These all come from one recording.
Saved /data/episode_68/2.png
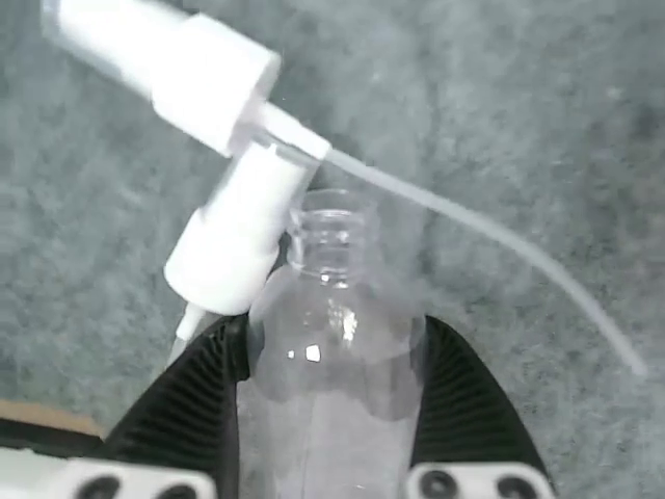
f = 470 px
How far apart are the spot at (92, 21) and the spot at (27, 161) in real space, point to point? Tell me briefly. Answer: Around 45 mm, point to point.
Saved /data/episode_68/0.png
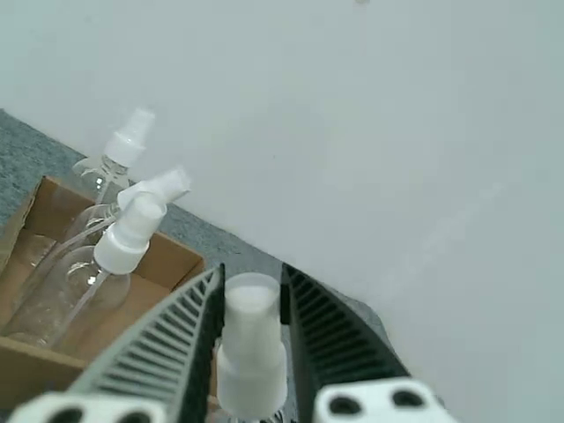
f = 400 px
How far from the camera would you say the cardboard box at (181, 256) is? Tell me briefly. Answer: I'd say 413 mm.
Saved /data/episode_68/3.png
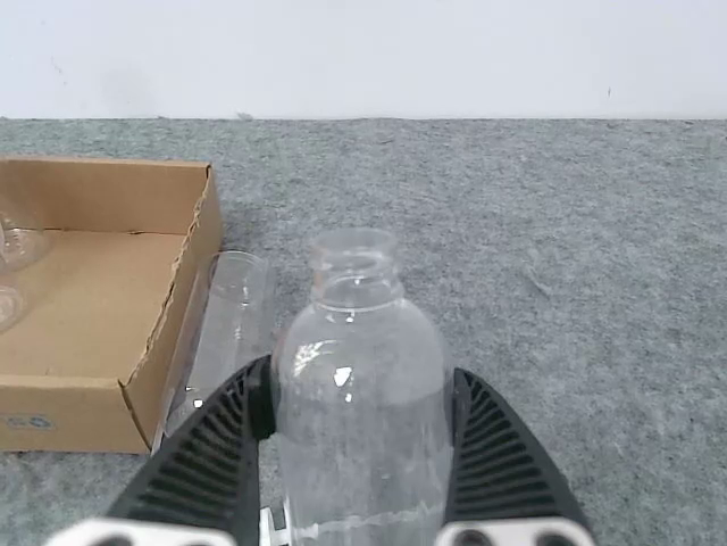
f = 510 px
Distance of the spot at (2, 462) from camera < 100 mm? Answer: no
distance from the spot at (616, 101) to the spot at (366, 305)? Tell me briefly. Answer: They're about 476 mm apart.
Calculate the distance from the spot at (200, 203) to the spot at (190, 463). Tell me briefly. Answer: I get 213 mm.
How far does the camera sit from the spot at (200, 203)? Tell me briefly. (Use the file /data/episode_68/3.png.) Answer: The depth is 280 mm.
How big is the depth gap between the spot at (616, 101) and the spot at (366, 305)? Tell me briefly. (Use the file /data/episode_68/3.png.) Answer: The spot at (616, 101) sits 375 mm further back.
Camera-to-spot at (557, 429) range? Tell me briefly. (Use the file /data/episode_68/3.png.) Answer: Its depth is about 256 mm.
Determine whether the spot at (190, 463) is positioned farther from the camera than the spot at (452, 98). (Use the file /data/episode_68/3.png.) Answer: no
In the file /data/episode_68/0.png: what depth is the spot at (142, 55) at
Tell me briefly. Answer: About 447 mm.
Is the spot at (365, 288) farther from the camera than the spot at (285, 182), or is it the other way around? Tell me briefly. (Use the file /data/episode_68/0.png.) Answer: The spot at (365, 288) is further away.
